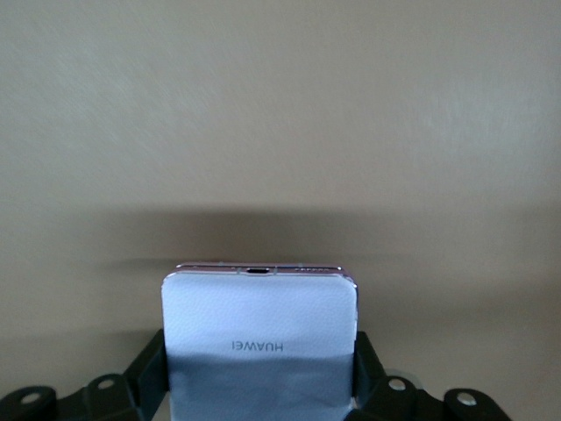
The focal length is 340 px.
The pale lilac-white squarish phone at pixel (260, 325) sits 4.9 inches from the camera.
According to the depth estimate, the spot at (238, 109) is 6.3 inches from the camera.
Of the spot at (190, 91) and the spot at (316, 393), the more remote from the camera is the spot at (190, 91).
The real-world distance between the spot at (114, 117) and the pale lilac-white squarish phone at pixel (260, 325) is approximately 4.3 inches.
